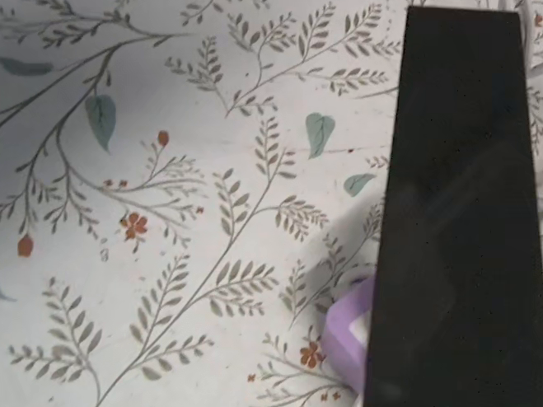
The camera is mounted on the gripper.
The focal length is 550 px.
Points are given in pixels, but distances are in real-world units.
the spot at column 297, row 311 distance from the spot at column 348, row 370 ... 4.8 centimeters
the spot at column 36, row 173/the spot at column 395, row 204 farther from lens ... the spot at column 36, row 173
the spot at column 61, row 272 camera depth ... 31.9 centimeters
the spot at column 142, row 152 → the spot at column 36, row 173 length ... 4.9 centimeters
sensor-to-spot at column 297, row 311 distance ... 32.3 centimeters
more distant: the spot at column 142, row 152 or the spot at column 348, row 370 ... the spot at column 142, row 152
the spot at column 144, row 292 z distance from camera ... 31.9 centimeters
